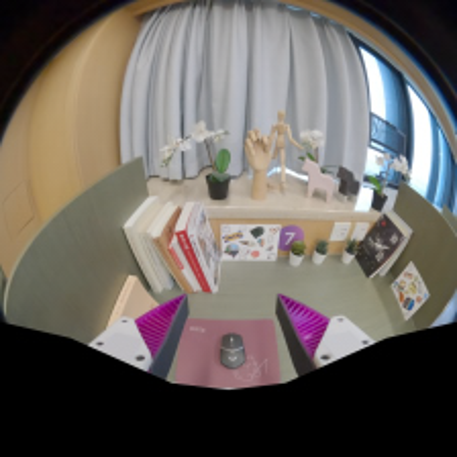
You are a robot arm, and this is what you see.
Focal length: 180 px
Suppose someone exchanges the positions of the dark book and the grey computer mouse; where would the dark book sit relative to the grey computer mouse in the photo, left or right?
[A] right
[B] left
[B] left

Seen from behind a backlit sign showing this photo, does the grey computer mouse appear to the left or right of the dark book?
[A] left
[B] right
[B] right

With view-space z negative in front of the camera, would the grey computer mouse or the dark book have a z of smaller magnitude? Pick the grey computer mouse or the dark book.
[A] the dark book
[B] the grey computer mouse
[B] the grey computer mouse

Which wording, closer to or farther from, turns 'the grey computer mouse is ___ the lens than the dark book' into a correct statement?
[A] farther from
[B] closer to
[B] closer to

